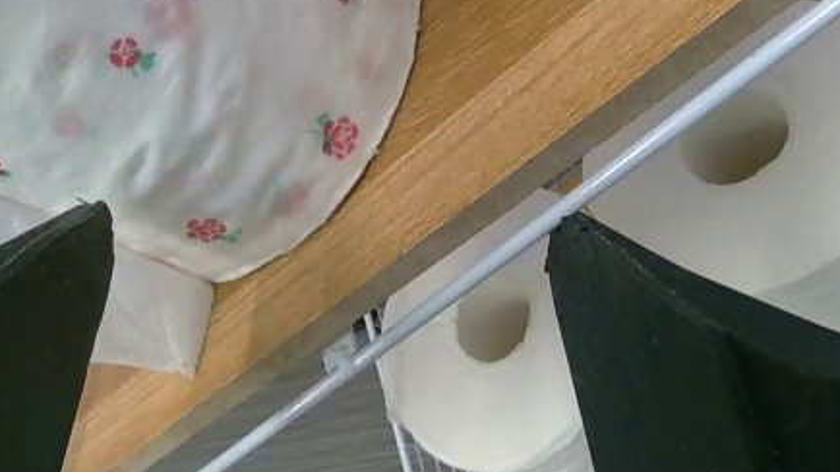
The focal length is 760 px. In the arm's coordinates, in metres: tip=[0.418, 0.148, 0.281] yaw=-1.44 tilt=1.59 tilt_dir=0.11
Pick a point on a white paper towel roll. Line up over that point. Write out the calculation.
White paper towel roll: at (806, 198)
Spot straight below the gripper: (365, 255)
Offset right in the image ~ 0.062 m
Offset up in the image ~ 0.052 m
Image right, in the arm's axes = (cos(yaw), sin(yaw)) = (cos(-1.44), sin(-1.44)) = (0.130, -0.991)
Image up, in the arm's axes = (-sin(yaw), cos(yaw)) = (0.991, 0.130)
Move = offset right * image right + offset up * image up = 0.062 * (0.130, -0.991) + 0.052 * (0.991, 0.130) = (0.060, -0.055) m
Target = tip + move = (0.418, 0.148) + (0.060, -0.055) = (0.478, 0.093) m
Distance to move = sqrt(0.060**2 + (-0.055)**2) = 0.081 m
Lined up to begin with (within 0.02 m)? 0.081 >= 0.02, so no
